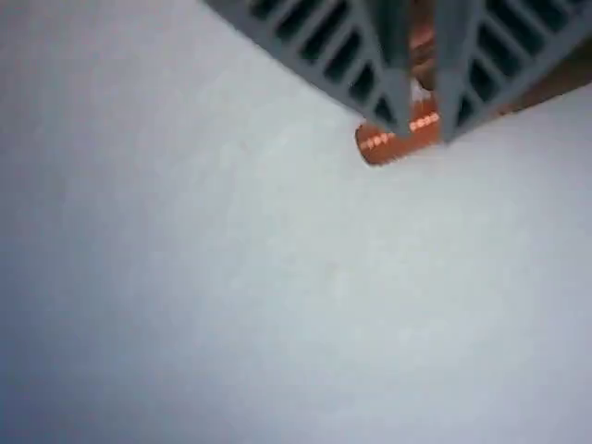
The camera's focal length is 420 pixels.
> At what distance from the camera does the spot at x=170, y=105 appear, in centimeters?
Its depth is about 23.1 cm.
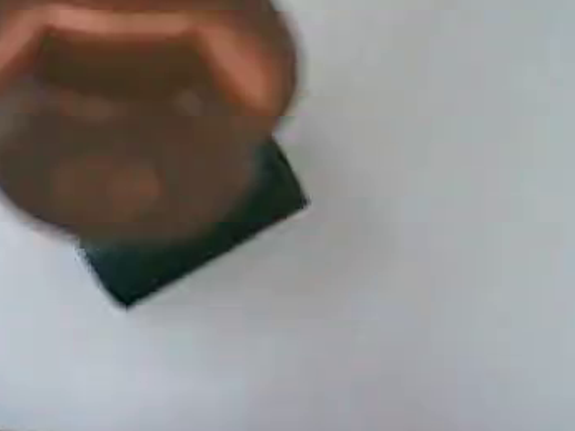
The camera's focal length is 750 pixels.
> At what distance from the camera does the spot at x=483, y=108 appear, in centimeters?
Its depth is about 28.0 cm.
